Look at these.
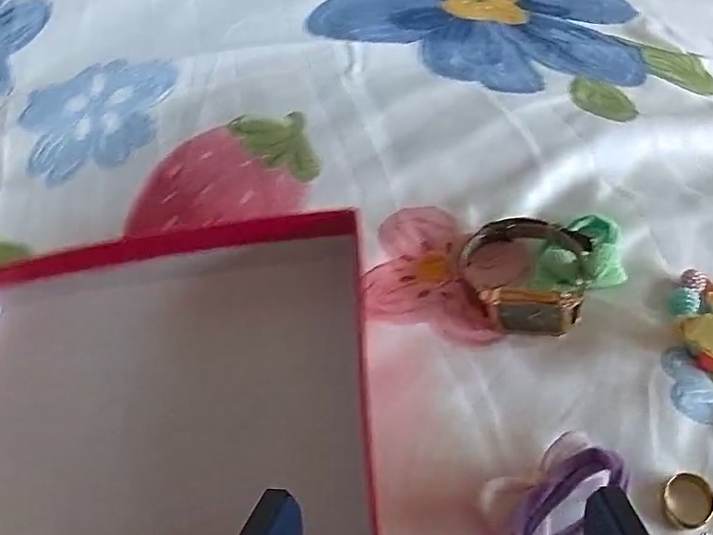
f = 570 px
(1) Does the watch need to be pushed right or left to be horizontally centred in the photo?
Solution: Left.
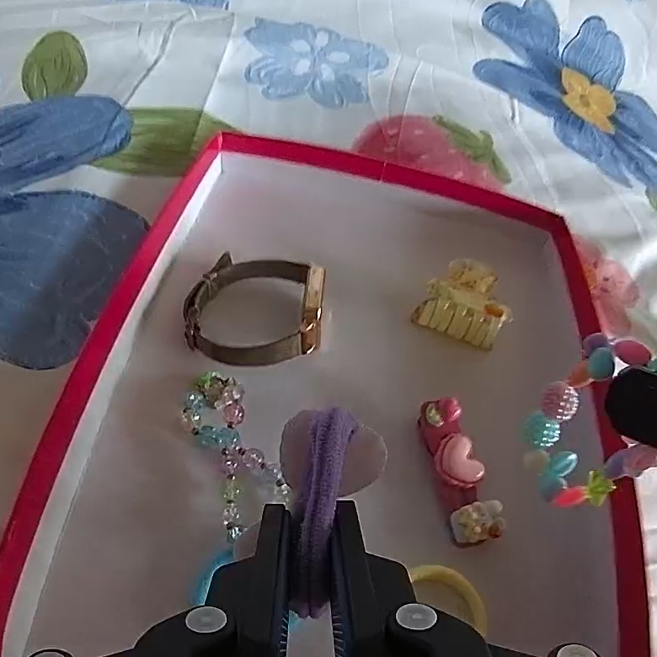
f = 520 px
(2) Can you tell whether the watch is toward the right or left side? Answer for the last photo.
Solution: Left.
